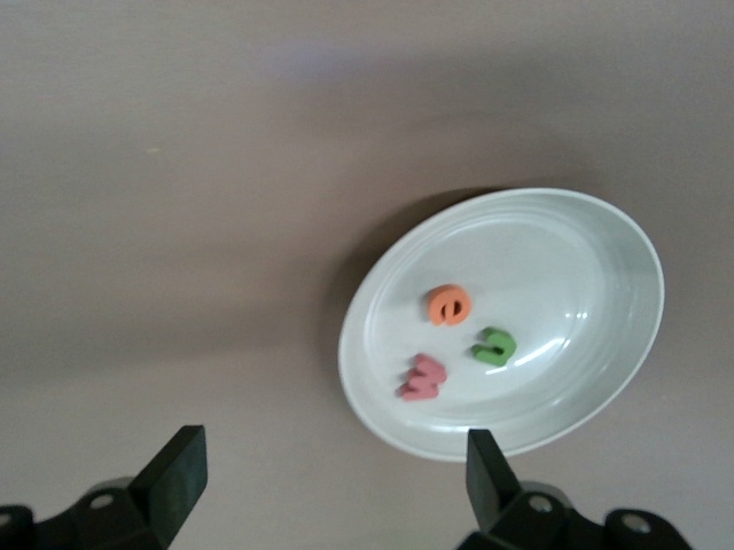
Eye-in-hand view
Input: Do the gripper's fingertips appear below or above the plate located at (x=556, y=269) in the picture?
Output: Below
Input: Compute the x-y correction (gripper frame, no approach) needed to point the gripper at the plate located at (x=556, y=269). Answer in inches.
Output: Right 4.9 inches, then up 2.0 inches
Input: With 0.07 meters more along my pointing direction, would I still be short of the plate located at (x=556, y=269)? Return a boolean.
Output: True
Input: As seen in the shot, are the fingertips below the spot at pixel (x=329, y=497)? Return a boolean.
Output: False
